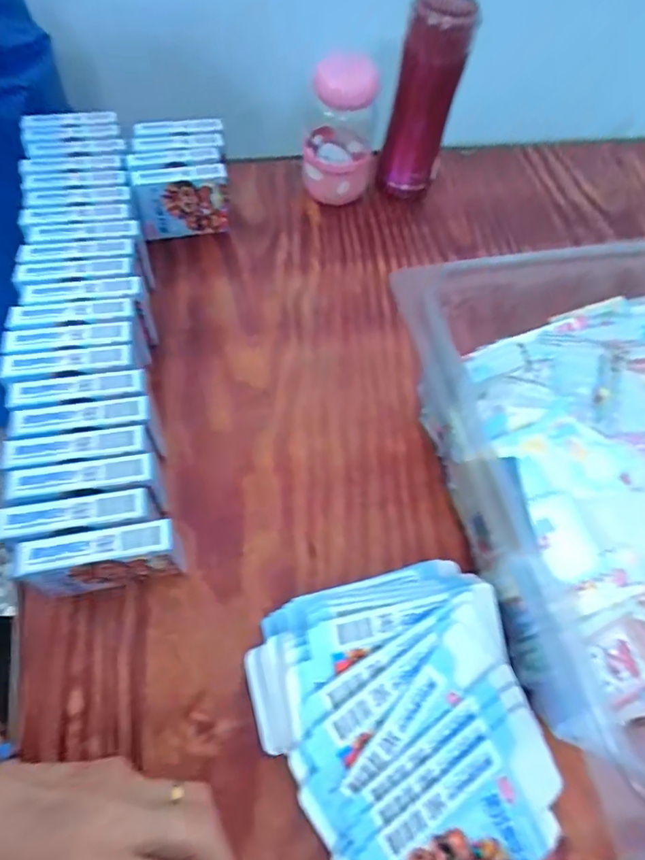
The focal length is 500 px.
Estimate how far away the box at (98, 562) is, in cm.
33.9
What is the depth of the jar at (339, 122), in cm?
52.4
